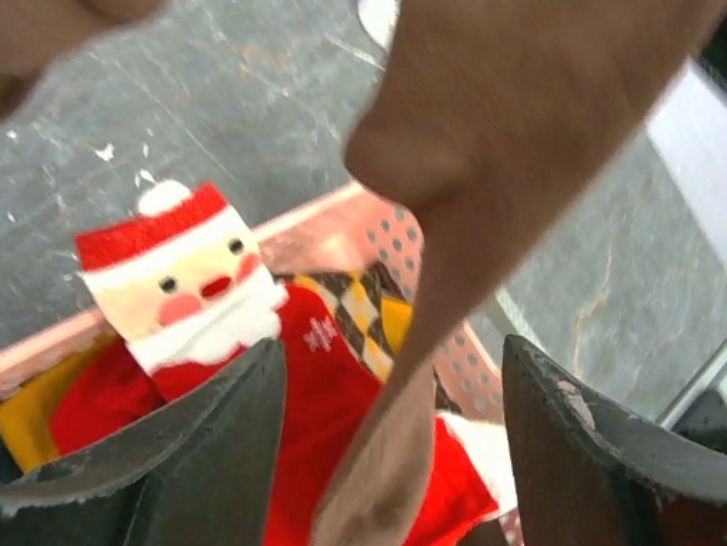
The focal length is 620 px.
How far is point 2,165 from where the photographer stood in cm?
33.1

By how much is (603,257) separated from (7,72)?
1.727 ft

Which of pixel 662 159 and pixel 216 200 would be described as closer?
pixel 216 200

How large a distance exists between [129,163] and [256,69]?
125 millimetres

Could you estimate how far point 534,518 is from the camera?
10.9cm

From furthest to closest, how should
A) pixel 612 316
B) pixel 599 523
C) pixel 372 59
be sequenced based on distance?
pixel 612 316
pixel 372 59
pixel 599 523

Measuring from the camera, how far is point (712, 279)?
2.220 ft

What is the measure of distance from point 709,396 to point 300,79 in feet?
1.569

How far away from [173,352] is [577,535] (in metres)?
0.191

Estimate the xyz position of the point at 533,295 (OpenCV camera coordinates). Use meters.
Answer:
(0.143, 0.019, 0.509)

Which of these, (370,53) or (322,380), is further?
(370,53)

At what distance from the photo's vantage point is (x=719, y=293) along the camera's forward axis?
677 mm

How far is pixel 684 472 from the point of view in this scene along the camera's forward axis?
66mm

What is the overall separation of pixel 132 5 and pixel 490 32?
0.305 ft

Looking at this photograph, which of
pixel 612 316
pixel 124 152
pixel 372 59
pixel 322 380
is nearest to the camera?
pixel 322 380

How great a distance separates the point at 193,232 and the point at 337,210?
0.326 feet

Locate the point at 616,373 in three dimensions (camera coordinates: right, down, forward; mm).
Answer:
(223, 89, 529)

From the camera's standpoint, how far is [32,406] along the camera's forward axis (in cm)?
25.1

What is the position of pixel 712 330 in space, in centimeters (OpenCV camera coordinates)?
(37.4, 6.2, 63.8)

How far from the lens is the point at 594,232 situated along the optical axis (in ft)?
1.931

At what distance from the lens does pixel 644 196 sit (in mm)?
665

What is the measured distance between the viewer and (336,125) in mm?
463

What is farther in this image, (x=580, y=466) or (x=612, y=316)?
(x=612, y=316)
